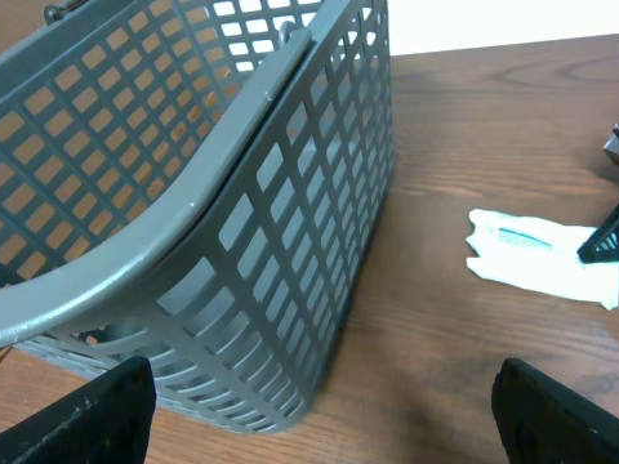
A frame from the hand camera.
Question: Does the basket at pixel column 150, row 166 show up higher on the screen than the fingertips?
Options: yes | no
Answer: yes

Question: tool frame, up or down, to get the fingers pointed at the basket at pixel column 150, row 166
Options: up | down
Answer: down

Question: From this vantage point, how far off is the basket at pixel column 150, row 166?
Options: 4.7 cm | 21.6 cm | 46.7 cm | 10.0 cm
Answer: 46.7 cm

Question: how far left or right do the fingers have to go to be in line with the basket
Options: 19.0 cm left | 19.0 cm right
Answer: 19.0 cm left

